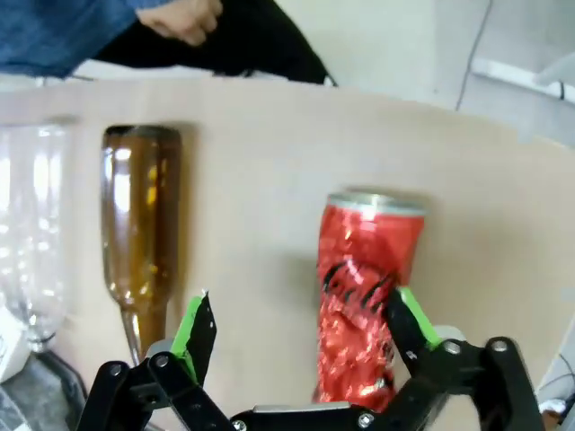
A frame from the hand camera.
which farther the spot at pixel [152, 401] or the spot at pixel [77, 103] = The spot at pixel [77, 103]
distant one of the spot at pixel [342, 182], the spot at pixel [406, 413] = The spot at pixel [342, 182]
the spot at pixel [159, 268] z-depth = 22.0 centimetres
